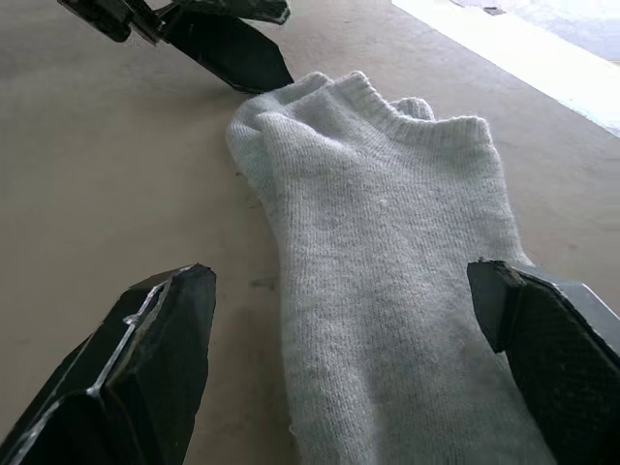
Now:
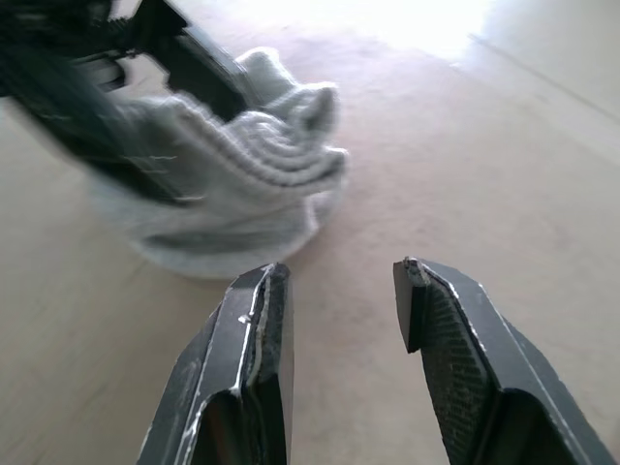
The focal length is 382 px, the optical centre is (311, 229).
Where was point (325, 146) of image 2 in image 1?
moved
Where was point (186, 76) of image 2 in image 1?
moved
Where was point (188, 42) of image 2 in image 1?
moved
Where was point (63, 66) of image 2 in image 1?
moved
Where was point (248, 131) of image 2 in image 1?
moved
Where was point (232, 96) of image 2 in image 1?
moved
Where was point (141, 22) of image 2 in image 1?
moved
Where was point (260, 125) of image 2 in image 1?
moved
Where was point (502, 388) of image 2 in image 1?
on the gripper
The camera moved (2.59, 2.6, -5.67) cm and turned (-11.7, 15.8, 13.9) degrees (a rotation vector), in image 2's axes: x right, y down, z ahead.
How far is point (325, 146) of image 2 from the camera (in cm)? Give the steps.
In image 1: it moved, so can't triangulate
Estimated depth ≈ 13.9 cm
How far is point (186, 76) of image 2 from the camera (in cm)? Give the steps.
In image 1: it moved, so can't triangulate
Estimated depth ≈ 15.7 cm
